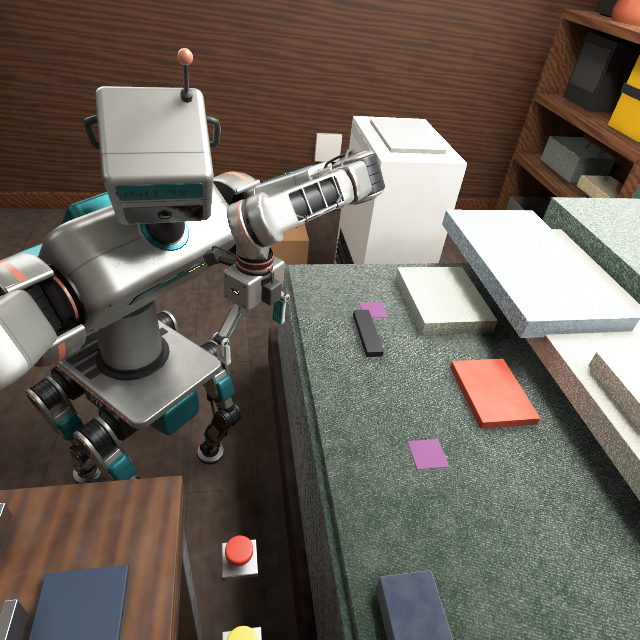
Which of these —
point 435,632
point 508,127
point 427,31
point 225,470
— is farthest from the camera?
point 508,127

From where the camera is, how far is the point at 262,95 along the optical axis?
286.5 centimetres

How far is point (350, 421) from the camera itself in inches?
48.29

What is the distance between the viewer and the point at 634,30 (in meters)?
2.146

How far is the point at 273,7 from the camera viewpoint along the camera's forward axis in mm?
2594

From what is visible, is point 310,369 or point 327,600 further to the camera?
point 310,369

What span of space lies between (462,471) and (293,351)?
597mm

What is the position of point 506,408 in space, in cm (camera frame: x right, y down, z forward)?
(48.4, 22.9, 127.2)

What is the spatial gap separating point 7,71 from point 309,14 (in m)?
1.630

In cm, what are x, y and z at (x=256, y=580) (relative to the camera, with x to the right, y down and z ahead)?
(-19.2, 78.9, 148.6)

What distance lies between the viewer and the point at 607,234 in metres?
1.665

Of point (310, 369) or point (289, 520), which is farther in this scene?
point (289, 520)

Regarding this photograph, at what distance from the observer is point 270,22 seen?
263.6 centimetres

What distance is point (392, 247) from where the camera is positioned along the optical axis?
85.82 inches

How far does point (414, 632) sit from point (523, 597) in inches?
9.97

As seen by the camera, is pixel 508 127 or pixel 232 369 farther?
pixel 508 127

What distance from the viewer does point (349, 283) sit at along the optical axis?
5.542ft

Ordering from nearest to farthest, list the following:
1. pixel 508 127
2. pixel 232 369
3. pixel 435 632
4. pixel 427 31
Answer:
pixel 435 632
pixel 232 369
pixel 427 31
pixel 508 127

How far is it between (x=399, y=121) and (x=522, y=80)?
132.4 centimetres

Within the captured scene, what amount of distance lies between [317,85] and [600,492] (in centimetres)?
257.3

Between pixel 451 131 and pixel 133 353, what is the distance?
2.667m

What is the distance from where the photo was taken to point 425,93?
300.2cm

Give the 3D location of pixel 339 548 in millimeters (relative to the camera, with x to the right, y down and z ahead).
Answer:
(40, 463, 994)
